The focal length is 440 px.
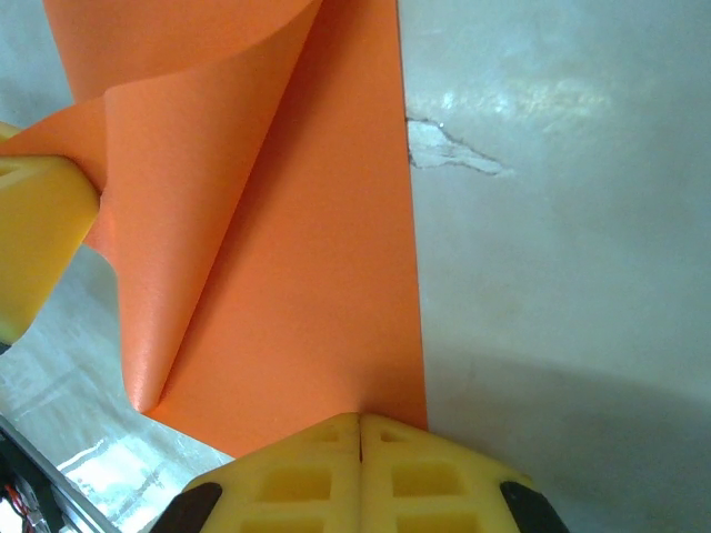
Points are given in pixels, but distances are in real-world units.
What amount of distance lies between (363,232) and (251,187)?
2.6 centimetres

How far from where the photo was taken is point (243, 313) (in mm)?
102

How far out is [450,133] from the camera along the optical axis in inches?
2.44

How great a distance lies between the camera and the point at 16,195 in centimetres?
8.7

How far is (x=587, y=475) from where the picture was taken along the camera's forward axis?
6.7 cm

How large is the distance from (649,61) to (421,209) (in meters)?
0.033

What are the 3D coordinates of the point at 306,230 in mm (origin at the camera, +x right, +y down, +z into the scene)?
(-9, -8, 83)

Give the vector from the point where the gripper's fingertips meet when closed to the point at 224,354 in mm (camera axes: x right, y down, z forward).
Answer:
(-34, -14, 19)

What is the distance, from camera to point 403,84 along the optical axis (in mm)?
63

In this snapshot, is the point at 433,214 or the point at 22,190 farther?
the point at 22,190

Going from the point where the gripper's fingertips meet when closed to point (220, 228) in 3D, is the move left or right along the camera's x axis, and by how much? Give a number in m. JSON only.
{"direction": "left", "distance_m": 0.028}

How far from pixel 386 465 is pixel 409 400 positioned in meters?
0.016

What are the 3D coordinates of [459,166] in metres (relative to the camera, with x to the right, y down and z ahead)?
(0.015, -0.015, 0.063)

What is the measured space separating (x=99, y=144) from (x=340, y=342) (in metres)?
0.067

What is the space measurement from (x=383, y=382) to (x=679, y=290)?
5.1 centimetres

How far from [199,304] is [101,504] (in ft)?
0.733

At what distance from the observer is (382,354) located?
8.3cm

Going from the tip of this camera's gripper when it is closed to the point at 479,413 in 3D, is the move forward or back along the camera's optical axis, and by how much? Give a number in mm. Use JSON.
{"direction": "back", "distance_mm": 18}

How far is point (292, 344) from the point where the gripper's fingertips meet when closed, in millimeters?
24

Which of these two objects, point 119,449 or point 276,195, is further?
point 119,449

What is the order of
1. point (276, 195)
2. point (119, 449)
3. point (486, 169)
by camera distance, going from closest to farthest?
point (486, 169)
point (276, 195)
point (119, 449)

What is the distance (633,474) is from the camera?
0.063 m

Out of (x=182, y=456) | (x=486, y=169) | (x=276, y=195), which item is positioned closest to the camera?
(x=486, y=169)

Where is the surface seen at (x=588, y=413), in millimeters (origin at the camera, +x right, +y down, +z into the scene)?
(34, 21, 64)

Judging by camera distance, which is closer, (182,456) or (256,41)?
(256,41)

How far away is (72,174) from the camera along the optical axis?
0.319ft

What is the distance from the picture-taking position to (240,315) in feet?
0.338
